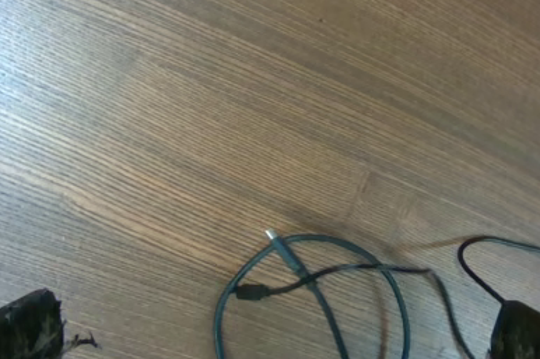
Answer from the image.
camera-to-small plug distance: 282 mm
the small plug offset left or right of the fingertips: 21 mm to the left
